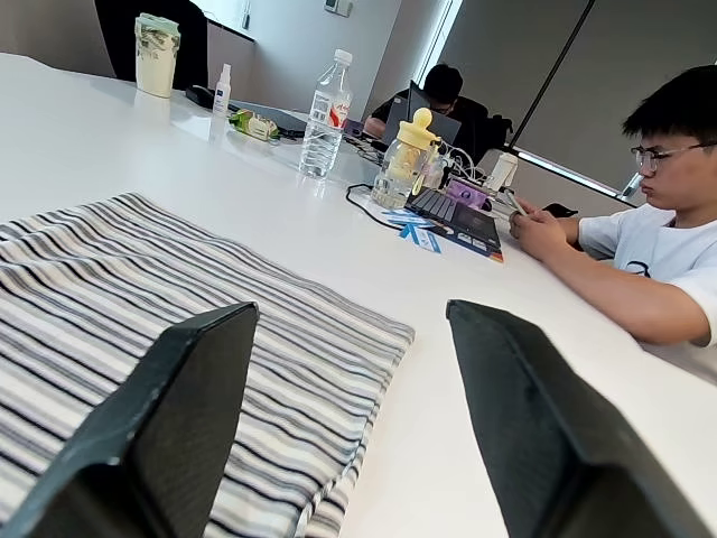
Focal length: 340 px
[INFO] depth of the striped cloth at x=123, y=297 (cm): 24.4
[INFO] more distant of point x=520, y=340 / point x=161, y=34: point x=161, y=34
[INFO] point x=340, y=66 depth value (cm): 62.1
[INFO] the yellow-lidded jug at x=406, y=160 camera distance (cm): 67.5
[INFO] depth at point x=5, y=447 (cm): 14.7
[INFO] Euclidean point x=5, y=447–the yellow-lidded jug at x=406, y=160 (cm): 67.1
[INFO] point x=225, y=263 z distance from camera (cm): 32.6
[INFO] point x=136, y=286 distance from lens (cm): 25.8
